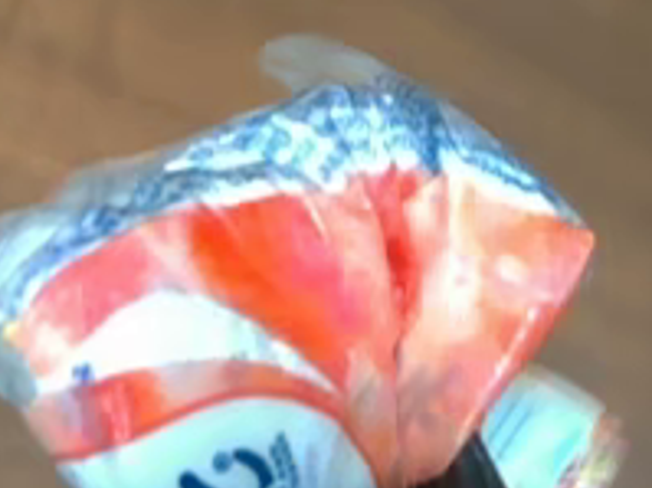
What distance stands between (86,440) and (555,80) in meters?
0.49

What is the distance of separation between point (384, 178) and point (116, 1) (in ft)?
1.21

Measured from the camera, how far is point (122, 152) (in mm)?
421

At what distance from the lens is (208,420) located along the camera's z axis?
71mm

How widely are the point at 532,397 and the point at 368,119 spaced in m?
0.39

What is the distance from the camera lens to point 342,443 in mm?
73

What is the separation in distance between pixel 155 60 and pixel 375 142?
36.4 cm

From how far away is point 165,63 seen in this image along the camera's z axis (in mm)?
431

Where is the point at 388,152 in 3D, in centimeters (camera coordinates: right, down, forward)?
(0.5, -0.7, 7.9)

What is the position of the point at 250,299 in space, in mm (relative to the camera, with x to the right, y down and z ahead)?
(-5, 4, 73)

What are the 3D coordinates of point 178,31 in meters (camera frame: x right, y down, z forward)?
(-0.062, -0.089, 0.436)

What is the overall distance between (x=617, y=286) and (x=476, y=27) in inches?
5.87

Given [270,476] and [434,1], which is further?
[434,1]

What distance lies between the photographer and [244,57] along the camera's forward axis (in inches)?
17.70

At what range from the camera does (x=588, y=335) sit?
53.3 centimetres

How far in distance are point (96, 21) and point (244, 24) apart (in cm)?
6.6

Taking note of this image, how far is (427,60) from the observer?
496mm

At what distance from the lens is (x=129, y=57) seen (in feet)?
1.39

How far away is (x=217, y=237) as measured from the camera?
0.240 feet
